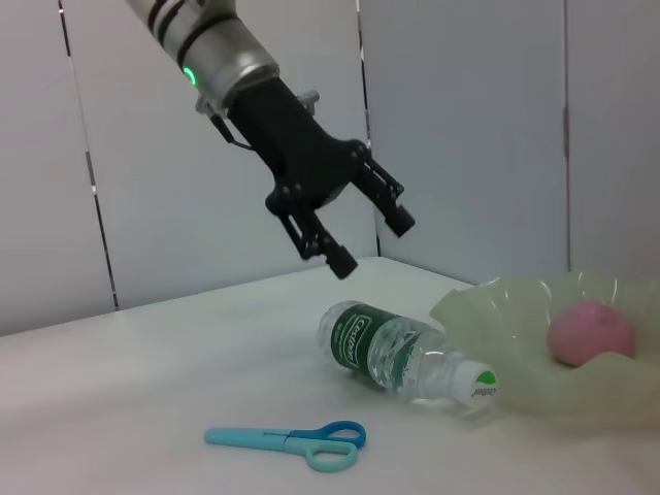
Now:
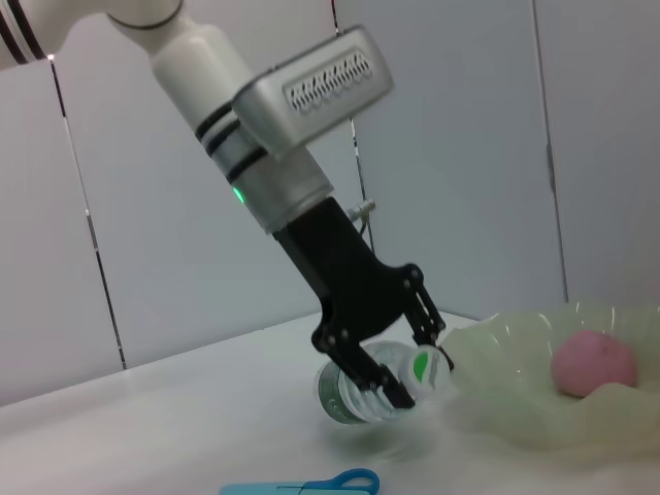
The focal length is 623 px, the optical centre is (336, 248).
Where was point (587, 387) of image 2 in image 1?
[583, 356]
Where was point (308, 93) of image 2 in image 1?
moved
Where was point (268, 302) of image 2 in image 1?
[266, 254]
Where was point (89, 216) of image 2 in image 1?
[87, 152]
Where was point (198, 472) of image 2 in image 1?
[184, 415]
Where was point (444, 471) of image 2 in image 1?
[432, 430]
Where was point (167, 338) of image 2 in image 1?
[162, 283]
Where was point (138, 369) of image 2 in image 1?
[131, 311]
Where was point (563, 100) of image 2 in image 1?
[585, 61]
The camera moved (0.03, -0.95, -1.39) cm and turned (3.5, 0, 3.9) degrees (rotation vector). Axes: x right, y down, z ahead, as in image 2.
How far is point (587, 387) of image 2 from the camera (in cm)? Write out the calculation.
Same point in image 1: (583, 356)
Lens distortion: small
With the camera's turn undone = (583, 356) rotated by (-3.5, 0, -3.9) degrees = (594, 378)
Parallax in y = 378 - 387 = -9 px, too small to triangulate
Depth by eye ≈ 51.9 cm
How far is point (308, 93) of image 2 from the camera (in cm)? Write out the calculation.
Same point in image 1: it moved, so can't triangulate
Depth by eye ≈ 35.3 cm
